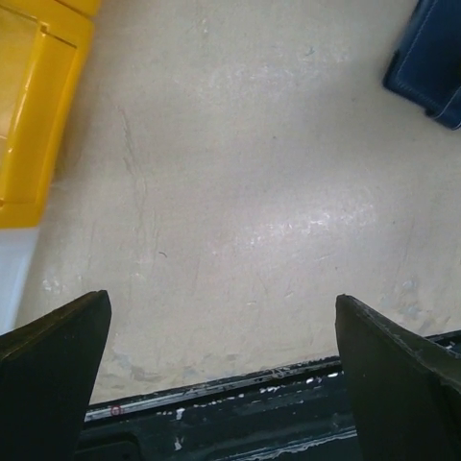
Q: To turn away from the yellow bin at pixel (21, 106), should the wrist camera pan right or left?
A: Right.
Q: For a person standing where the camera is and facing the same way, which hand, left or right, is nearer to the yellow bin at pixel (21, 106)?
A: Left.
